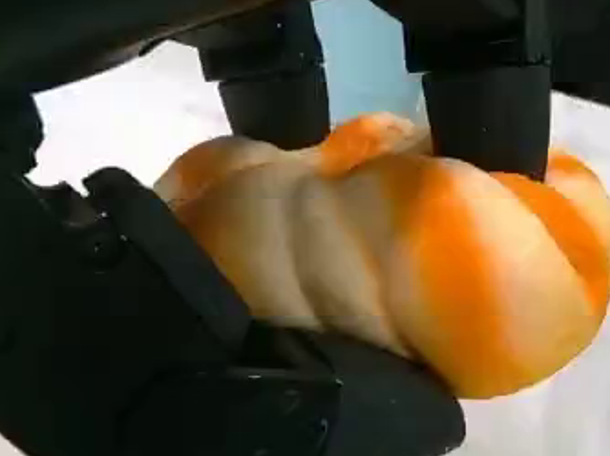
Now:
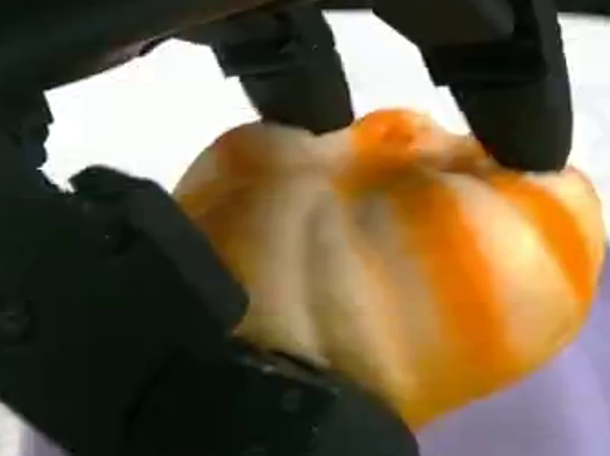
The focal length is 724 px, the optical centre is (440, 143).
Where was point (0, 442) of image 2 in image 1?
[596, 443]
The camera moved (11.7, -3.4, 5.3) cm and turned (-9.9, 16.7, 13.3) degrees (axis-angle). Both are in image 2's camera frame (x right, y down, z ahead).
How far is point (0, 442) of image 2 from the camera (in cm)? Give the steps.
Same point in image 1: (596, 443)
Lens distortion: too large to triangulate
Depth: about 19.6 cm
